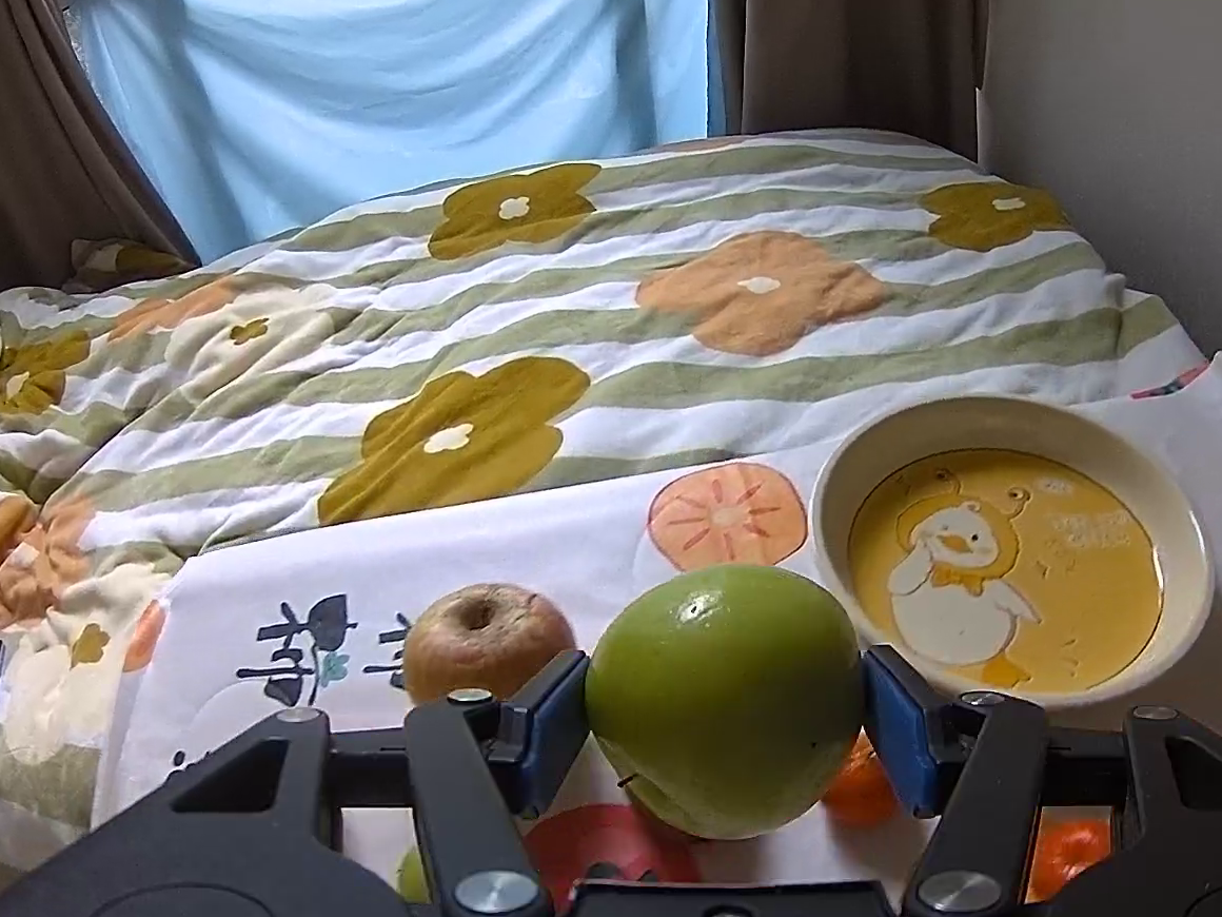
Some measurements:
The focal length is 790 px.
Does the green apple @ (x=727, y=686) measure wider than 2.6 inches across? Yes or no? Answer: no
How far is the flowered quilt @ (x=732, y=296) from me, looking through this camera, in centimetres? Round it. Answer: 92 centimetres or so.
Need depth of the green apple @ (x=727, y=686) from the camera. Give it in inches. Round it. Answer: About 5 inches from the camera.
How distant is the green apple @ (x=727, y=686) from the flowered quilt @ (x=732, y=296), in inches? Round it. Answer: That's roughly 33 inches.
